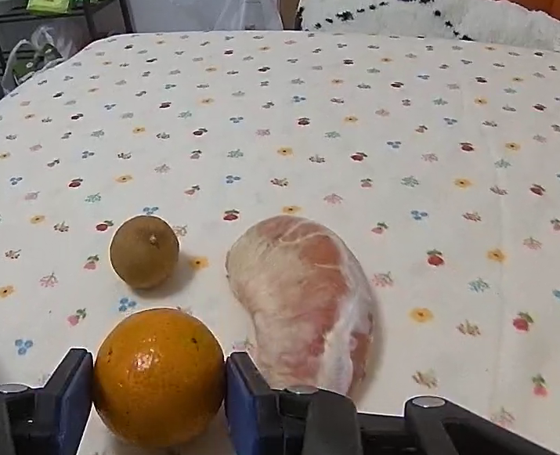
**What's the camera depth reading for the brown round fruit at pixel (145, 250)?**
Approx. 0.209 m.

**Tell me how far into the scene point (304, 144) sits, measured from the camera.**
Approx. 0.296 m.

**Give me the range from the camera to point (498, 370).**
Approx. 0.178 m.

